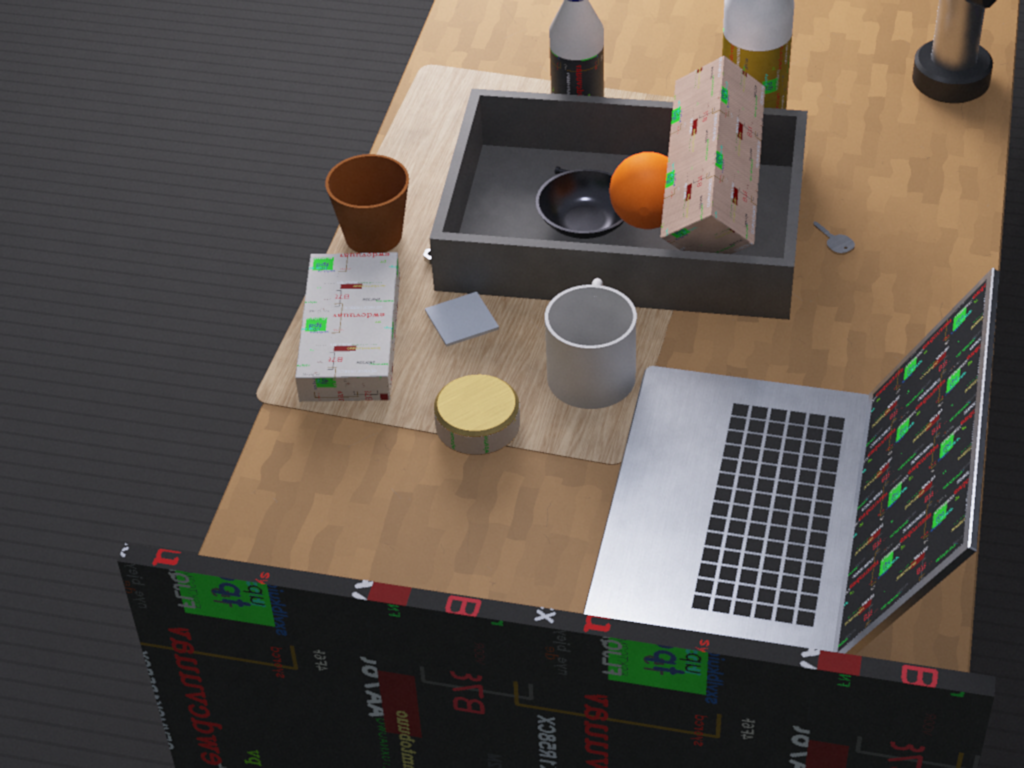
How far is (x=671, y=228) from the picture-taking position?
2.043 meters

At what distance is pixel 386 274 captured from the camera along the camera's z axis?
6.888 feet

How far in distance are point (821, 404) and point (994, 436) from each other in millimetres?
871

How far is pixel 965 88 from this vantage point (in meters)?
2.309

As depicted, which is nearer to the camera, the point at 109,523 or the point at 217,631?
the point at 217,631

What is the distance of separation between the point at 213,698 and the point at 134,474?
0.990m

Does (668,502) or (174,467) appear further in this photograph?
(174,467)

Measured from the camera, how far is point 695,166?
80.99 inches

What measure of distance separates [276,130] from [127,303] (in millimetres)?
457

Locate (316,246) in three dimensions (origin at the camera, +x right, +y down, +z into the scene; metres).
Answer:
(-0.305, -0.215, 3.100)

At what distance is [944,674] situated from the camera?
5.234 ft

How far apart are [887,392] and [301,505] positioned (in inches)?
22.89

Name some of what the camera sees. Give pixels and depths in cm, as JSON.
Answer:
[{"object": "mug", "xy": [591, 365], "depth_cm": 195.6}, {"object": "bowl", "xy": [578, 204], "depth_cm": 221.2}]

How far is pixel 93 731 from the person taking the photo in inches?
97.37

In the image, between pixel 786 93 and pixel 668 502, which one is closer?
pixel 668 502

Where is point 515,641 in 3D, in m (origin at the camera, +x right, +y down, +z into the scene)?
(0.003, 0.216, 1.667)

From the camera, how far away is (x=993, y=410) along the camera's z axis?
280.0cm

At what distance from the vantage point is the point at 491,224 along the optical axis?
86.62 inches
